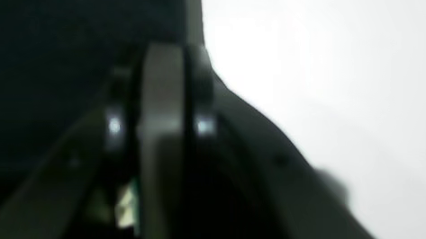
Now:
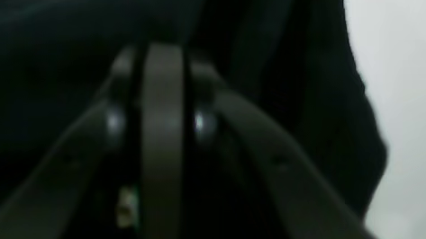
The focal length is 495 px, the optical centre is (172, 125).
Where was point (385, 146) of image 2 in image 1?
out of view
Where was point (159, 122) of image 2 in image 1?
moved
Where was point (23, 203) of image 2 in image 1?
on the gripper
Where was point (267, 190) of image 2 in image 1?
on the gripper
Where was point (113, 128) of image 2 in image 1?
on the gripper
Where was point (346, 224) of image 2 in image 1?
on the gripper
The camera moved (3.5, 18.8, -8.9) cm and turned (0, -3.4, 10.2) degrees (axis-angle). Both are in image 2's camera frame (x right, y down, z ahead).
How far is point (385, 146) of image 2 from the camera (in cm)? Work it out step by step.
Same point in image 1: out of view, so can't triangulate
Depth ≈ 20.0 cm
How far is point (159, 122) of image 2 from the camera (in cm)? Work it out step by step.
Same point in image 1: it moved, so can't triangulate
Depth ≈ 9.7 cm
